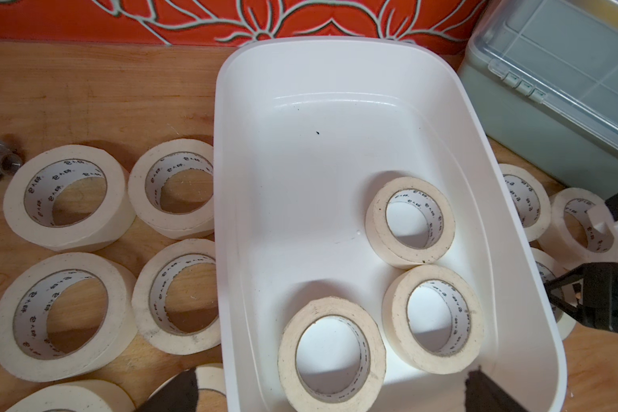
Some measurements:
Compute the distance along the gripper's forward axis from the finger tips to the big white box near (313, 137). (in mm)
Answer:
361
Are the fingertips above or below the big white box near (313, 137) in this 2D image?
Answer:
below
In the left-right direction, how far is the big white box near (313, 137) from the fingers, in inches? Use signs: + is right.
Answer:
-0.8
